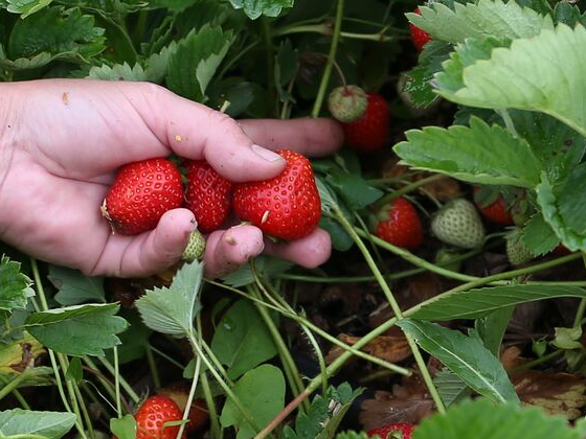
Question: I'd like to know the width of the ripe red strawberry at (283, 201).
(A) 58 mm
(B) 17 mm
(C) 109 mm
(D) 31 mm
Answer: (D)

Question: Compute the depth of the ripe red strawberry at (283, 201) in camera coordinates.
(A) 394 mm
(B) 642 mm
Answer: (B)

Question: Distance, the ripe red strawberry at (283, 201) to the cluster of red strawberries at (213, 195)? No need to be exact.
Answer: 30 mm.

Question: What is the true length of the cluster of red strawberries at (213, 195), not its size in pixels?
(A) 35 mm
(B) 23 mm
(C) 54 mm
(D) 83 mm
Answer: (D)

